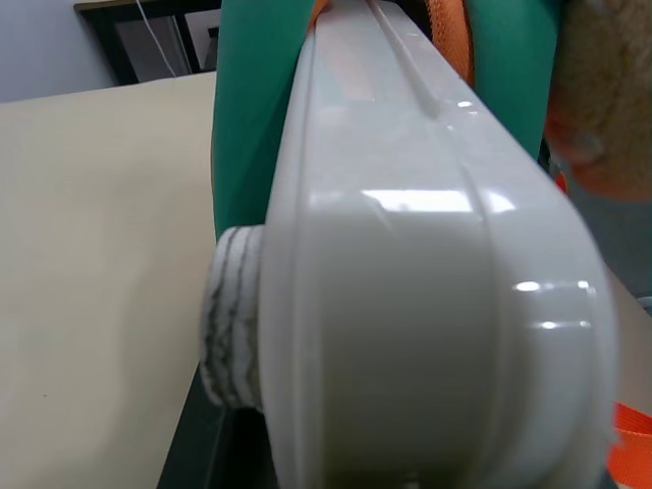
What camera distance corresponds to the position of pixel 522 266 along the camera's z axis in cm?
4.8

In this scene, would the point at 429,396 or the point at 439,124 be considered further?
the point at 439,124

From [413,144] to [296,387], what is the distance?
0.039 meters

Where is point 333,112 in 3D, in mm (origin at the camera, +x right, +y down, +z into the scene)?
(1, -23, 70)

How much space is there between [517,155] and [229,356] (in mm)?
51

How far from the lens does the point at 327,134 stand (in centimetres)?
6.5

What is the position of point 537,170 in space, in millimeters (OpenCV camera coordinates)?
(31, -11, 58)

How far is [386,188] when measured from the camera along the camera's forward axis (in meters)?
0.052

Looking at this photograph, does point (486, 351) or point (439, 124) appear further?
point (439, 124)

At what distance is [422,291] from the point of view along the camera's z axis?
1.84 inches

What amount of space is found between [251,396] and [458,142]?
49 millimetres

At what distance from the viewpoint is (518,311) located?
0.153 ft

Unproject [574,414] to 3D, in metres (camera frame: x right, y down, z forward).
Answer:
(0.029, 0.020, 0.046)

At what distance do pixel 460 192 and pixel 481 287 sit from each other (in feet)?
0.043

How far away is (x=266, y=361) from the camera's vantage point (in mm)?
50

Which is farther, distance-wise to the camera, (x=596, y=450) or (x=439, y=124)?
(x=439, y=124)

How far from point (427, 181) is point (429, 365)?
0.024m

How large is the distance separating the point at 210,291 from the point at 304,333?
1.5 centimetres

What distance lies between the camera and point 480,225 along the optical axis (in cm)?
4.9

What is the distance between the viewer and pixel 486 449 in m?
0.048

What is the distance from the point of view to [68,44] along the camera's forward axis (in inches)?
35.10
